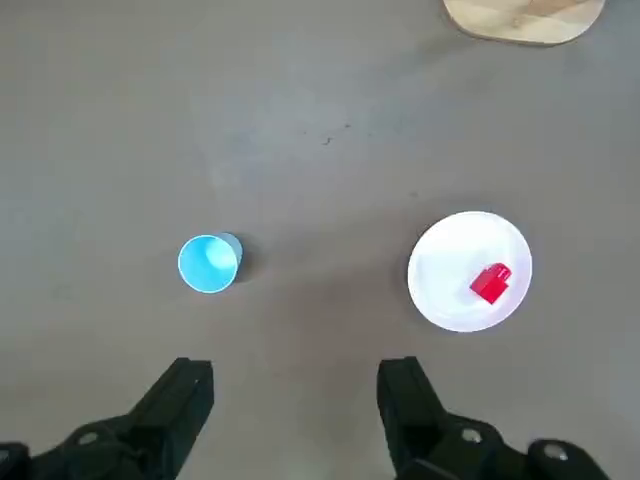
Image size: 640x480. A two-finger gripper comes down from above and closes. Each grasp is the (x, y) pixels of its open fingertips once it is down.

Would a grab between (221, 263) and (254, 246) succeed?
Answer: Yes

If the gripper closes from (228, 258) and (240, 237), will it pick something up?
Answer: Yes

